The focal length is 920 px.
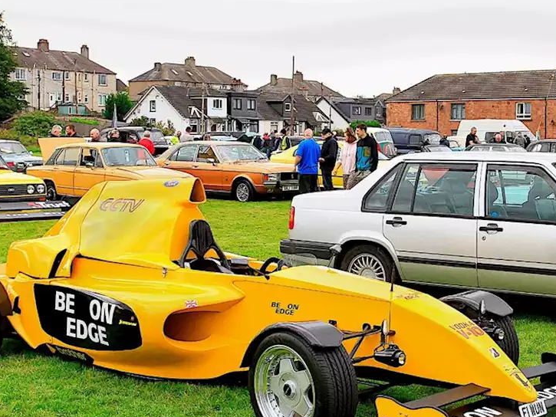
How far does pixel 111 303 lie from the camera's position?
6683mm

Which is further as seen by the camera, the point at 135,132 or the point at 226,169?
the point at 135,132

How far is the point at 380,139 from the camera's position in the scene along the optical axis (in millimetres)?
32829

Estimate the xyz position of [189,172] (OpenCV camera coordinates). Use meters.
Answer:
(-2.26, -0.91, 23.73)

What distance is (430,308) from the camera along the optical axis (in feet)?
18.4

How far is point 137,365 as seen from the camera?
262 inches

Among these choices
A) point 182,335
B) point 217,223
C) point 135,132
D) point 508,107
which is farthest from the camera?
point 508,107

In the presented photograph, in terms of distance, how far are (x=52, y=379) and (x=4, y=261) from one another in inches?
254

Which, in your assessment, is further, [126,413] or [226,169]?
[226,169]

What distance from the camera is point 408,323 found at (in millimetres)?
5535

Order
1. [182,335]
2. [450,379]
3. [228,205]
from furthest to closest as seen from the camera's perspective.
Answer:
[228,205] → [182,335] → [450,379]

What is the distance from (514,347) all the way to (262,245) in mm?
8393

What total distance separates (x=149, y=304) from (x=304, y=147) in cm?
1447

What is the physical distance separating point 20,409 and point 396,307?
102 inches

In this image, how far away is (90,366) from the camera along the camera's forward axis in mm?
7208

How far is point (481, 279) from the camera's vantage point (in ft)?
28.2

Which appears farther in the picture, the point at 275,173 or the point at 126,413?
the point at 275,173

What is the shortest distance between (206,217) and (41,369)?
39.2 feet

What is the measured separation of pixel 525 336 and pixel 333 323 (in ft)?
9.56

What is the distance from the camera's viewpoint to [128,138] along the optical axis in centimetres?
3851

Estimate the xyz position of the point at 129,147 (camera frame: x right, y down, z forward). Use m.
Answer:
(-3.40, -1.41, 21.59)

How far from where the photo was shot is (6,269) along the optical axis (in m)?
7.73

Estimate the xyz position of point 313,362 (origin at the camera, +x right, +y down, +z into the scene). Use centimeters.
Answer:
(20, 86, 516)
